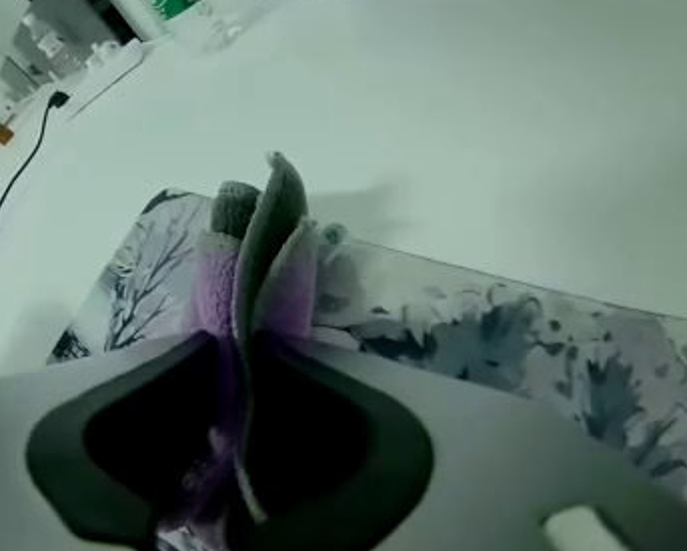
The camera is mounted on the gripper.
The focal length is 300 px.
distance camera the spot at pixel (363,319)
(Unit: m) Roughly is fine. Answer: 0.13 m.
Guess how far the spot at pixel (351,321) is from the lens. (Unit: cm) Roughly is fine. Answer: 13 cm.
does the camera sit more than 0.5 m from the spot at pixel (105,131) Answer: No.
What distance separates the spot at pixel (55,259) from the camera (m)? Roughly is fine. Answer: 0.20 m.
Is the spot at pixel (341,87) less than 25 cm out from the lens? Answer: Yes.
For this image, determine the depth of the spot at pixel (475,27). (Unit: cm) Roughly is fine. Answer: 17 cm.
